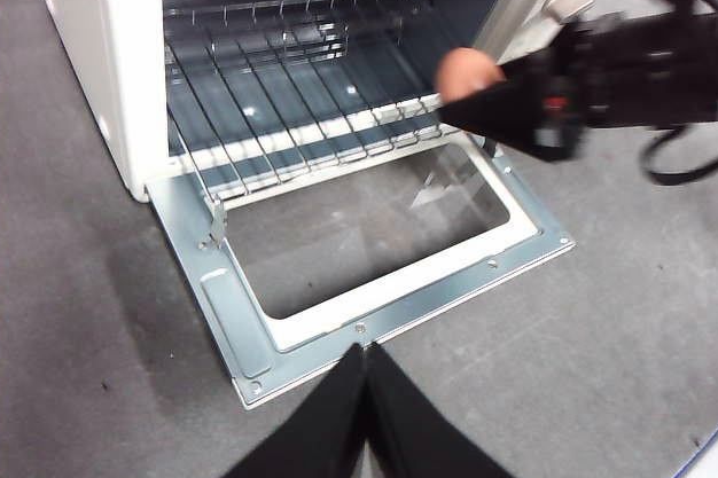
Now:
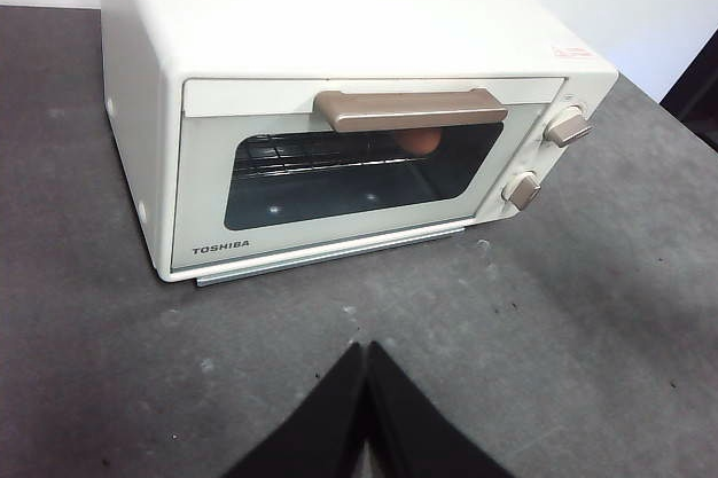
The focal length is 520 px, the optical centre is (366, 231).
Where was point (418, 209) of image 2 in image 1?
[404, 104]
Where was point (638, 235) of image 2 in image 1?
hidden
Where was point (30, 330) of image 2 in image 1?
[5, 261]
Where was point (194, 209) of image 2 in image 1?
[159, 124]
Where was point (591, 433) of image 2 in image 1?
[579, 320]
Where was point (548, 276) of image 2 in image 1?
[541, 165]
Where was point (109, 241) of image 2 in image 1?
[74, 158]
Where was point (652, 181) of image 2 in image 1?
hidden
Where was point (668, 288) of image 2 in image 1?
[660, 169]
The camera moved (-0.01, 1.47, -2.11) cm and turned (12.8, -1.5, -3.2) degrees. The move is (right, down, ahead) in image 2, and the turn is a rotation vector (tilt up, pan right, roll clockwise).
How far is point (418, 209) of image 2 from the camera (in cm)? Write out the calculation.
Same point in image 1: (404, 104)
Lens distortion: small
Corrected for the turn = (404, 104) rotated by (-12.8, 1.5, 3.2) degrees = (420, 225)
Shift in y = 225 − 209 = 16 px
Pixels from centre = 225 − 231 = -6 px
Depth = (focal length × move down − pixels from centre × move ahead) / shift = (520 × 1.47 − (-6) × (-2.11)) / 16 = (764.4 − 12.66) / 16 = 751.74 / 16 = 47.0 cm
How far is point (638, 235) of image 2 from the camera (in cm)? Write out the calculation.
Same point in image 1: hidden, so can't triangulate
Depth ≈ 65.8 cm
